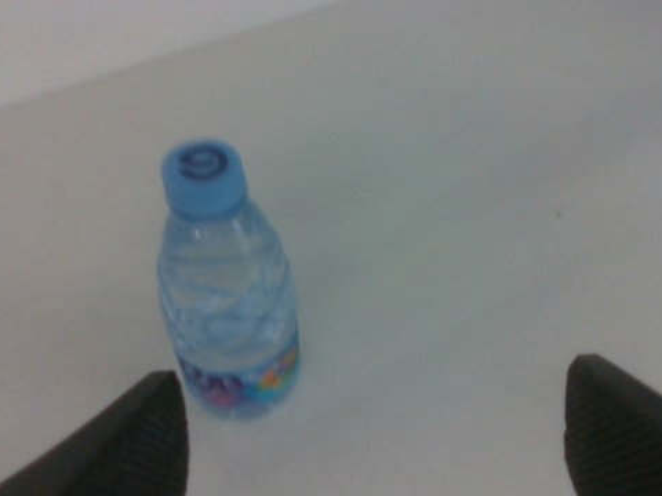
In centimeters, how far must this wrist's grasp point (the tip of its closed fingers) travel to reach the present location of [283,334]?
19.4

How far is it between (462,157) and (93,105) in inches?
12.55

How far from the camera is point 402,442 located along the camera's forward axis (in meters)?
0.34

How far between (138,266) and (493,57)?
0.38 m

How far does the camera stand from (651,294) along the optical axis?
396 mm

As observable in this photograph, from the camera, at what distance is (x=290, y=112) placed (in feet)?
1.77

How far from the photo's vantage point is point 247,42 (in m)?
0.62

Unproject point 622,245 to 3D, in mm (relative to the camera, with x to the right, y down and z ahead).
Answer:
(201, -1, 424)

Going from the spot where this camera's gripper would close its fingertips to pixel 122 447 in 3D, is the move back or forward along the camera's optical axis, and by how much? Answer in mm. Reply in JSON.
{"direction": "back", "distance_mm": 29}

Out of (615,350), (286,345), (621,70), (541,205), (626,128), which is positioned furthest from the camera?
(621,70)

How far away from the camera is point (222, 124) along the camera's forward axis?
529 millimetres

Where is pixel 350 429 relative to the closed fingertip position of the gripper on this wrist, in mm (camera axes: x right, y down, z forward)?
(1, 68, 223)

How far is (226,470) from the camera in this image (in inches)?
13.00

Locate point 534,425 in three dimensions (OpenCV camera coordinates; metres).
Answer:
(0.112, 0.097, 0.340)

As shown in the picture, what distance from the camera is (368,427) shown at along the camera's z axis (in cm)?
34.2

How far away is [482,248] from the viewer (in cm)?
42.7

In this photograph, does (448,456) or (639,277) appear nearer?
(448,456)

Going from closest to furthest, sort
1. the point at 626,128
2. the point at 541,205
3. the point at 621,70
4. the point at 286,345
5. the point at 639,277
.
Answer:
the point at 286,345 < the point at 639,277 < the point at 541,205 < the point at 626,128 < the point at 621,70

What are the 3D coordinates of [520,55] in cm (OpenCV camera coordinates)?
(17.9, -18.2, 58.5)

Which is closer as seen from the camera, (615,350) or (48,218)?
(615,350)

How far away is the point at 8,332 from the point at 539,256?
34.2 cm

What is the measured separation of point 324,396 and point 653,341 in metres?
0.20

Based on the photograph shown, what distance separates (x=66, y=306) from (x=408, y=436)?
0.23 m

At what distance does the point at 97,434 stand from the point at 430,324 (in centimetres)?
31.0

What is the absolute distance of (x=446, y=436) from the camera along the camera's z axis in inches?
13.28

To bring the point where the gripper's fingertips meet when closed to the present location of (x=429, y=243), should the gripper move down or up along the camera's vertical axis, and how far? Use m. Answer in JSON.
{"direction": "up", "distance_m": 0.034}
